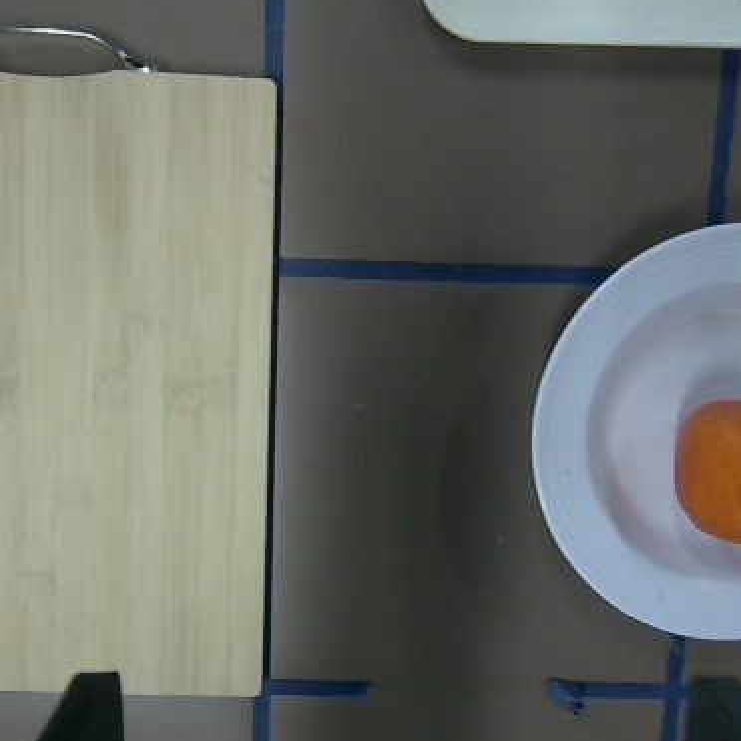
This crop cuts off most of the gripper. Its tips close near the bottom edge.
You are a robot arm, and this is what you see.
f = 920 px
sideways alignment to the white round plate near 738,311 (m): 0.207 to the right
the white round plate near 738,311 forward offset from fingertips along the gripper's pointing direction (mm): 345
